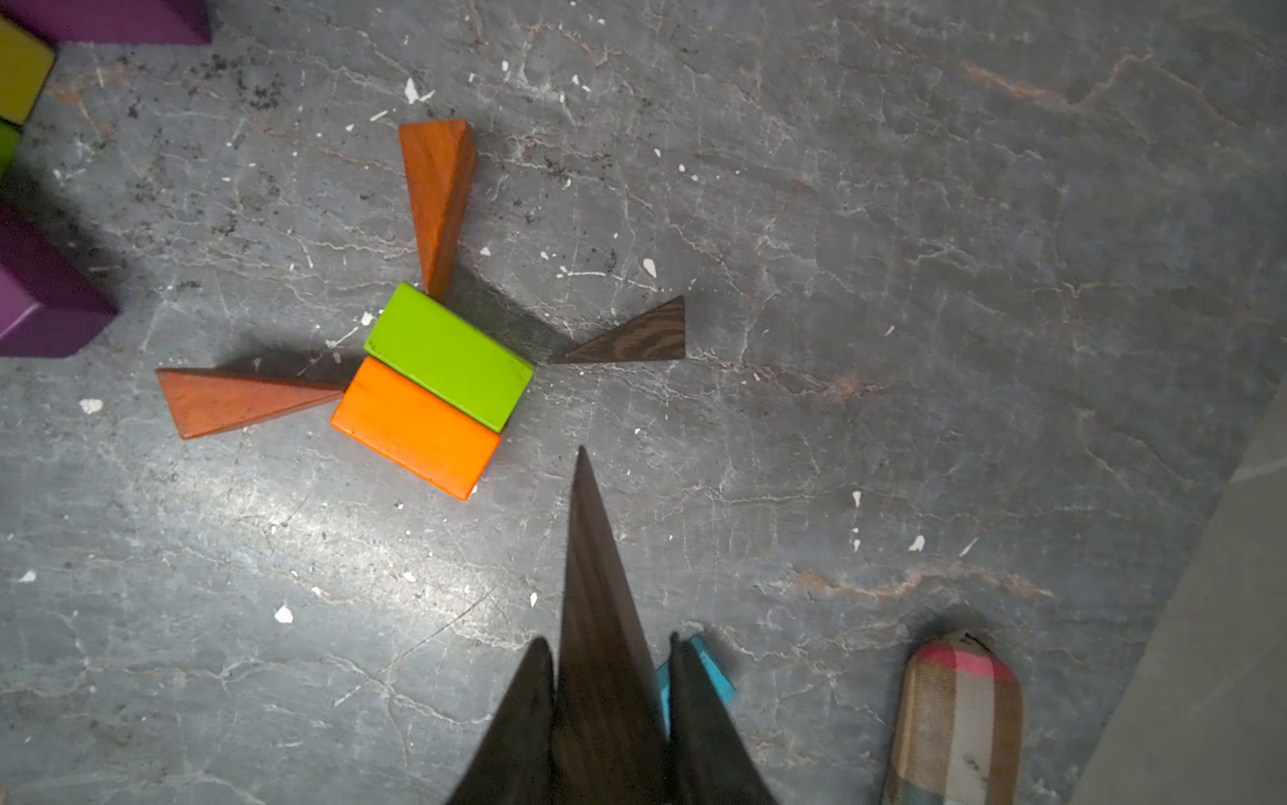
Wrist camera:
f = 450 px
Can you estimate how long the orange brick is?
About 5.9 centimeters
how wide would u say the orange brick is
About 2.9 centimeters
